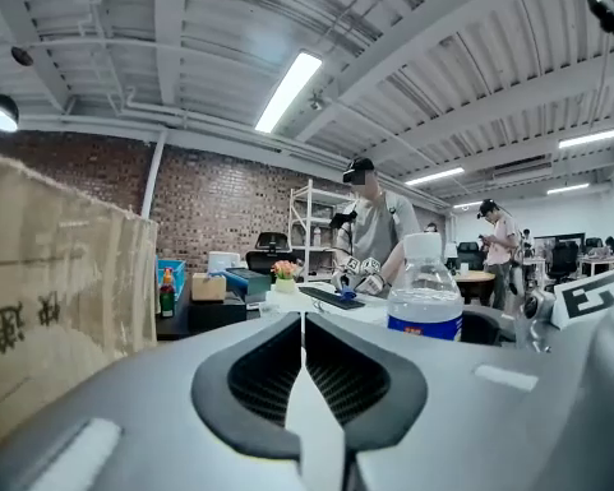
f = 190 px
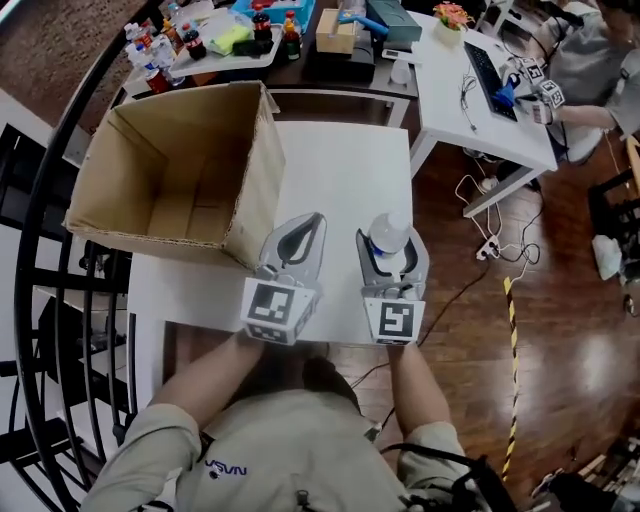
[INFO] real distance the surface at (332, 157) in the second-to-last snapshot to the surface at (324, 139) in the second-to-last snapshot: 0.41 m.
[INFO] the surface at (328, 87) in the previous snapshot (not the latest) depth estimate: 1.82 m.
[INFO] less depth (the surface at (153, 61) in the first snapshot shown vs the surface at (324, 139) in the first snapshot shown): The surface at (153, 61) in the first snapshot shown.
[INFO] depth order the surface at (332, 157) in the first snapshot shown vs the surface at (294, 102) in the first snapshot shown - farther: The surface at (332, 157) in the first snapshot shown.
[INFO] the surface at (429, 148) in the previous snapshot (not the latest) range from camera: 3.08 m.
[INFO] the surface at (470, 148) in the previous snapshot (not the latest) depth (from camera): 2.81 m.
